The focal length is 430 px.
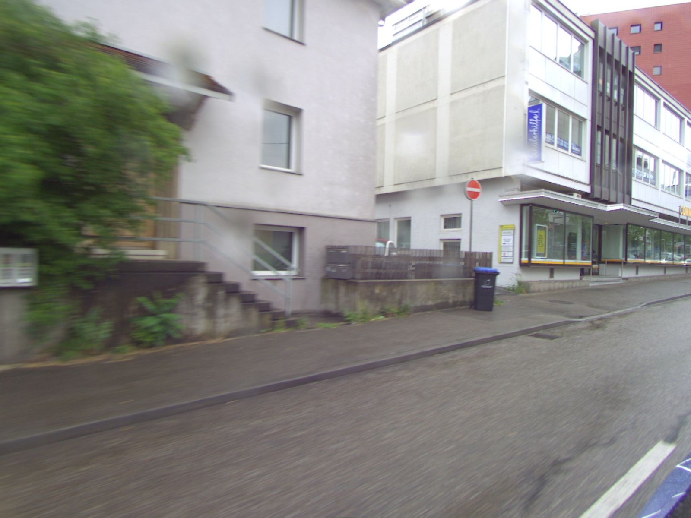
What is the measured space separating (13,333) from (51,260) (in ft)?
3.11

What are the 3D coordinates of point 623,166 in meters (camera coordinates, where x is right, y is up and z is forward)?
(14.28, 4.58, 21.96)

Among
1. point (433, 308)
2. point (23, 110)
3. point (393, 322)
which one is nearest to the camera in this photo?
point (23, 110)

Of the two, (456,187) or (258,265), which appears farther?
(456,187)

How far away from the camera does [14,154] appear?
3.80 m

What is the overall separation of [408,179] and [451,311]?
10.5 meters

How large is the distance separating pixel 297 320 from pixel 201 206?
263 centimetres

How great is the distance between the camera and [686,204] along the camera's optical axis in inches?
991

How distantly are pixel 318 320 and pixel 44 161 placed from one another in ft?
20.3

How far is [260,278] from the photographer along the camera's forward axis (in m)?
7.56

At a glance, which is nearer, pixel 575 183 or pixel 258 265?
pixel 258 265

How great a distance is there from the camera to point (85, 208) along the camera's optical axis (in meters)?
5.01

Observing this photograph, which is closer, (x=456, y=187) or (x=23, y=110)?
(x=23, y=110)

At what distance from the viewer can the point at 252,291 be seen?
29.1 feet

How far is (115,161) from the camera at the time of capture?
5.25 meters

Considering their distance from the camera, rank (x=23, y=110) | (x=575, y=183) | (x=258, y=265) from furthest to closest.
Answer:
(x=575, y=183), (x=258, y=265), (x=23, y=110)

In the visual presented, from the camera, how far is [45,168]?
4569mm

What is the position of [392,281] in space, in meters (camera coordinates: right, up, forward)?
(1.05, -0.49, 9.54)

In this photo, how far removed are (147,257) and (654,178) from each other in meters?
27.6

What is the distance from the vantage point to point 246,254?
27.0 feet

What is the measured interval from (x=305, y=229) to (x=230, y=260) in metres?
1.94

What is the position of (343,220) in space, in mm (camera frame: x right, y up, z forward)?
(-55, 903, 10371)

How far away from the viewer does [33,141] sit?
4.16m
